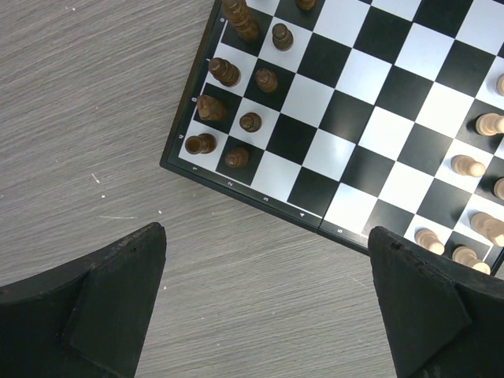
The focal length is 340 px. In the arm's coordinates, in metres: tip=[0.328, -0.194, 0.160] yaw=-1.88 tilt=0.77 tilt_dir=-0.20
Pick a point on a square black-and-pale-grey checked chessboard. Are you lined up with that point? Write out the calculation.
Square black-and-pale-grey checked chessboard: at (379, 134)
Where the gripper would land if it went straight down: (284, 196)
Error right in the image ≈ 0.071 m
Error up in the image ≈ 0.049 m
Image right, in the arm's axes = (cos(yaw), sin(yaw)) = (cos(-1.88), sin(-1.88)) = (-0.304, -0.953)
Image up, in the arm's axes = (-sin(yaw), cos(yaw)) = (0.953, -0.304)
Move = error right × image right + error up × image up = 0.071 × (-0.304, -0.953) + 0.049 × (0.953, -0.304) = (0.025, -0.083) m
New position = tip + move = (0.328, -0.194) + (0.025, -0.083) = (0.353, -0.277) m
Length of the move = √(0.025² + (-0.083)²) = 0.087 m
Lined up (within 0.02 m)? 0.087 ≥ 0.02, so no
